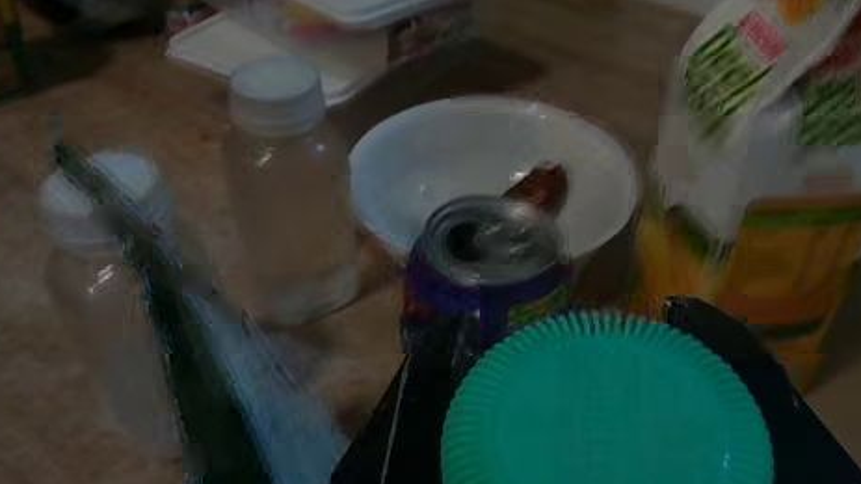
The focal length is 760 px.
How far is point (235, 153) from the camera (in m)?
0.319
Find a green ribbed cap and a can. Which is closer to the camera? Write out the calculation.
Green ribbed cap: at (610, 464), depth ≈ 6.2 cm
Can: at (486, 261), depth ≈ 26.6 cm
Depths: 6.2 < 26.6
Closer to the camera: green ribbed cap
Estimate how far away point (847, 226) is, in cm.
27.7
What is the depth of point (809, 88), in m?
0.245
